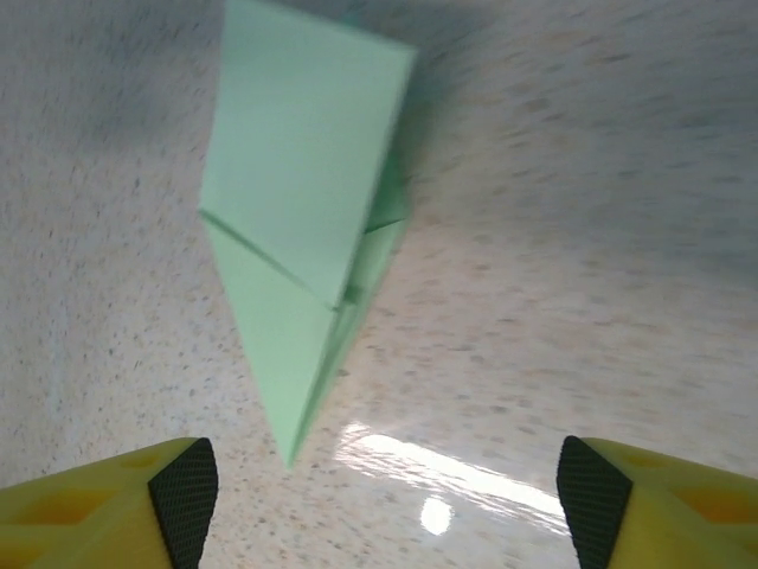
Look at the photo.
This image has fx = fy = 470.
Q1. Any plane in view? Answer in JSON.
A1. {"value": true}

